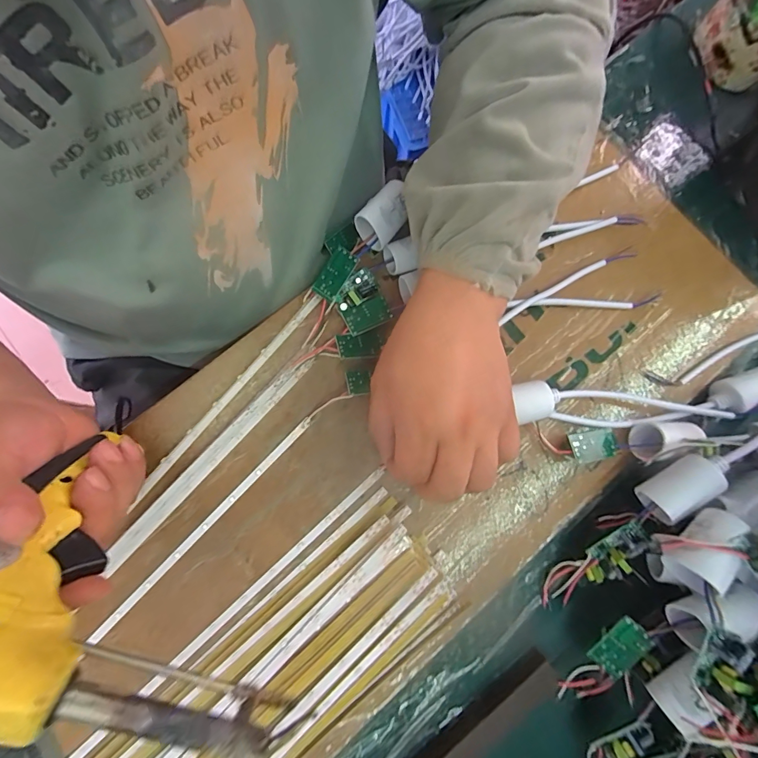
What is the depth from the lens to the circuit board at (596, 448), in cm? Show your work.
Opposite edges: (571, 451), (616, 437)
Physical span parallel to the image plane: about 3.4 cm
Apparent span = sqrt((616 - 571)^2 + (451 - 437)^2) = 47 px
Focal length: about 400 px
Depth = focal length * physical span / apparent span = 400 * 3.4 / 47 = 28.9 cm
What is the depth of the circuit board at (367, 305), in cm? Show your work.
Opposite edges: (351, 275), (377, 327)
Physical span parallel to the image plane: about 4.4 cm
Apparent span = sqrt((377 - 351)^2 + (327 - 275)^2) = 58 px
Depth = focal length * physical span / apparent span = 400 * 4.4 / 58 = 30.3 cm
